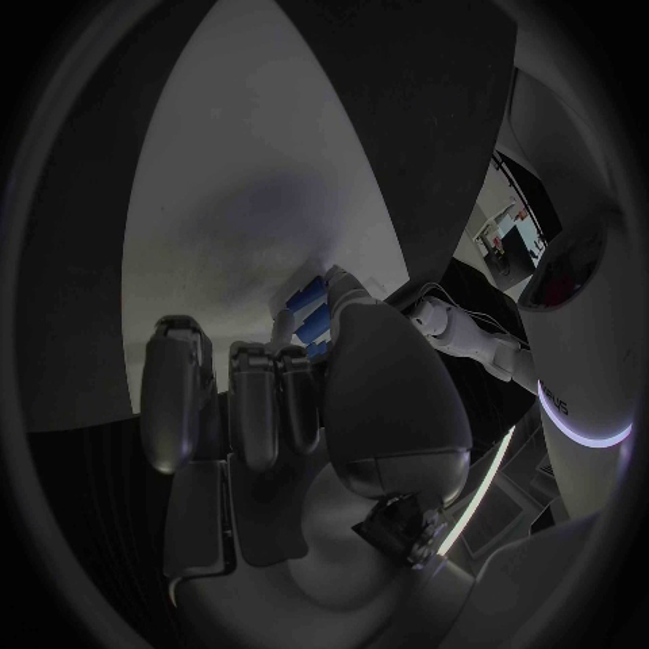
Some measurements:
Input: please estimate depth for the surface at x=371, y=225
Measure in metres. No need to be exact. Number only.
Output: 0.14
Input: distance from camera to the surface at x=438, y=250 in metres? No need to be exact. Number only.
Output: 0.29
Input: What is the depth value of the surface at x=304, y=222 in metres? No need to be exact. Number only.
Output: 0.11
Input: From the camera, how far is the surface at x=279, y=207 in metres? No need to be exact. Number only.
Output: 0.09
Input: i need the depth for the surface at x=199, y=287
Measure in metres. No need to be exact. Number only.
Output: 0.10
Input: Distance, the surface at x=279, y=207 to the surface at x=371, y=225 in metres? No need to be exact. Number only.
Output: 0.08
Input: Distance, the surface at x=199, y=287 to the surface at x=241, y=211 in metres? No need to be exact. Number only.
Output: 0.05
